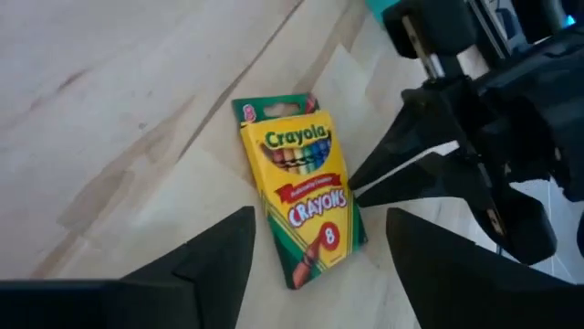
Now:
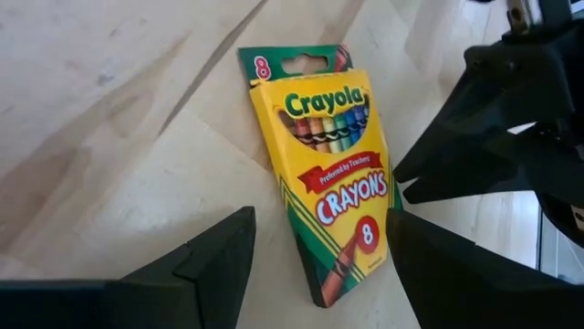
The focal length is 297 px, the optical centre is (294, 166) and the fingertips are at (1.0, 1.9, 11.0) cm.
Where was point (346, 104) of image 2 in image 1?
[312, 138]
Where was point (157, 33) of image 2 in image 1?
[176, 93]
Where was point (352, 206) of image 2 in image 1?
[317, 214]
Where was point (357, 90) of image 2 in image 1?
[321, 127]
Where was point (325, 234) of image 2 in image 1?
[295, 234]
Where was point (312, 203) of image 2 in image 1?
[285, 211]
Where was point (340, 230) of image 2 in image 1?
[307, 232]
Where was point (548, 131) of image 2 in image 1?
[462, 153]
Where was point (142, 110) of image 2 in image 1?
[166, 144]
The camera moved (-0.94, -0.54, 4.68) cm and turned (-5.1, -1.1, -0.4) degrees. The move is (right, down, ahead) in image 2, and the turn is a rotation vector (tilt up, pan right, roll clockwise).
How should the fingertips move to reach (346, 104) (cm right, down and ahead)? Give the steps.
Match in image 1: (312, 138)
Lens distortion: small
With the camera's turn undone = (312, 138) rotated by (5.1, 1.1, 0.4) degrees = (318, 111)
Disparity in x = 318 − 346 = -28 px
Pixels from centre = 318 − 294 = 24 px
Depth = (focal length × move right − pixels from centre × move ahead) ÷ disparity = (297 × (-0.94) − 24 × 4.68) ÷ (-28) = (-279.18 − 112.32) ÷ (-28) = -391.5 ÷ (-28) = 14.0 cm
Right of the camera = (x − centre x) × depth ÷ focal length = (346 − 294) × 14.0 ÷ 297 = 2.5 cm
Down from the camera = (y − centre y) × depth ÷ focal length = (104 − 166) × 14.0 ÷ 297 = -2.9 cm
Offset = (right, down, depth) − fingertips = (2.5, -2.9, 14.0) − (1.0, 1.9, 11.0) = (1.5, -4.8, 3.0) cm
Would closing now pinch that exact spot? no
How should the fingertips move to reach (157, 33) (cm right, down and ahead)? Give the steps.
Match in image 1: (176, 93)
Lens distortion: small
With the camera's turn undone = (176, 93) rotated by (5.1, 1.1, 0.4) degrees = (180, 64)
Disparity in y = 64 − 33 = 31 px
Pixels from centre = 64 − 166 = -102 px
Depth = (focal length × move down − pixels from centre × move ahead) ÷ disparity = (297 × (-0.54) − (-102) × 4.68) ÷ 31 = (-160.38 − (-477.36)) ÷ 31 = 316.98 ÷ 31 = 10.2 cm
Right of the camera = (x − centre x) × depth ÷ focal length = (157 − 294) × 10.2 ÷ 297 = -4.7 cm
Down from the camera = (y − centre y) × depth ÷ focal length = (33 − 166) × 10.2 ÷ 297 = -4.6 cm
Offset = (right, down, depth) − fingertips = (-4.7, -4.6, 10.2) − (1.0, 1.9, 11.0) = (-5.7, -6.5, -0.8) cm
Would closing now pinch that exact spot? no
